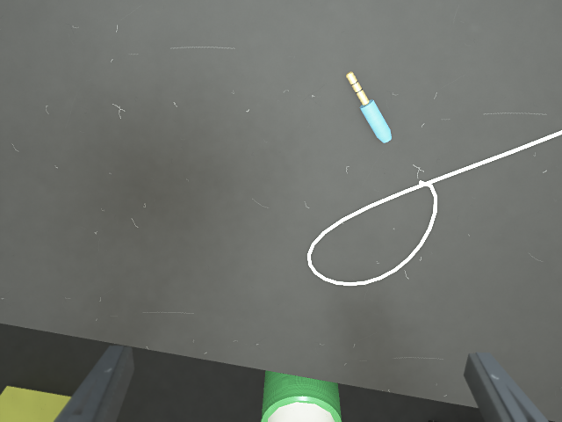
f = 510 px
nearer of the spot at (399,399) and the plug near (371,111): The plug near (371,111).
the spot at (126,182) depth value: 466 mm.
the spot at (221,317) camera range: 526 mm.
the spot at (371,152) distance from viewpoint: 447 mm.
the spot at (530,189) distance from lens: 457 mm.
